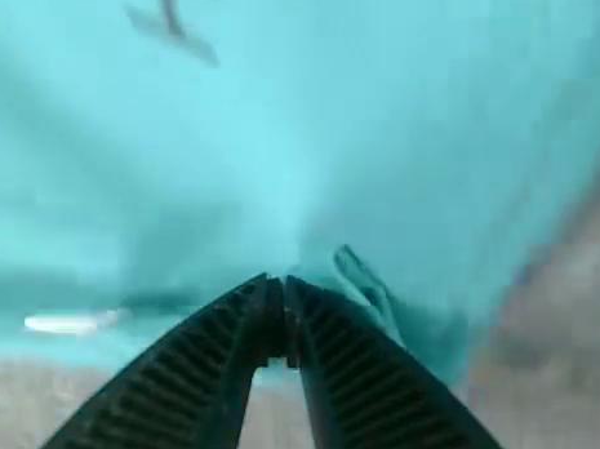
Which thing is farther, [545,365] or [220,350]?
[545,365]

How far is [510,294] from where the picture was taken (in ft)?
0.455

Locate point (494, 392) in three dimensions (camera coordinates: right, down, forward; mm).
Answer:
(54, 46, 161)

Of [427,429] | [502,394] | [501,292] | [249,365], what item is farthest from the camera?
[502,394]

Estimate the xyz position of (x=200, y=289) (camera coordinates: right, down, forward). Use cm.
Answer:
(-2.8, 1.8, 16.4)

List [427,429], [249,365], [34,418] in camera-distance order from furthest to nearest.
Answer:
[34,418]
[249,365]
[427,429]

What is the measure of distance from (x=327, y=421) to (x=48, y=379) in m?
0.143

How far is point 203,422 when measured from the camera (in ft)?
0.299

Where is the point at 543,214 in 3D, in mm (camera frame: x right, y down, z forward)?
(52, -2, 124)

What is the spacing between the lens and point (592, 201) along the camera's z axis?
12.0cm

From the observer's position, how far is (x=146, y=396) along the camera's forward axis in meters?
0.095

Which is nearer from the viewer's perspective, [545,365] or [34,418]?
[545,365]

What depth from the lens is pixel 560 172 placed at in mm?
117

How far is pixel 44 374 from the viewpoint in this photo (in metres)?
0.201

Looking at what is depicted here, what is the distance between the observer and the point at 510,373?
0.155 m

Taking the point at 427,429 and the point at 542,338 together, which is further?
the point at 542,338

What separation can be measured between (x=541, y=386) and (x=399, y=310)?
0.148ft

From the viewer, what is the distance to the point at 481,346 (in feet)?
0.494

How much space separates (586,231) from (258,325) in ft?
0.238

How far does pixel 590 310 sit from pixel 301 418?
0.095 metres

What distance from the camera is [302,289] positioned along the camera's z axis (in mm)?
130
